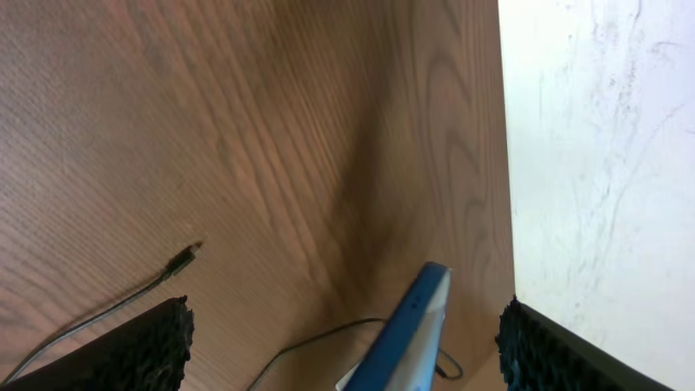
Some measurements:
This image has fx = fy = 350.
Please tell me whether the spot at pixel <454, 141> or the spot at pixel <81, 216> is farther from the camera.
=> the spot at pixel <454, 141>
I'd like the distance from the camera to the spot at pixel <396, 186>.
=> 42.5cm
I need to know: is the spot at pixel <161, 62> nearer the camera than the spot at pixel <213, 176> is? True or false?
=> true
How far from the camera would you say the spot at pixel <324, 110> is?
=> 32.5cm
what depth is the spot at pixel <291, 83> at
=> 29.6cm
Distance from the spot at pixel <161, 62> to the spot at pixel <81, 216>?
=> 12.3cm
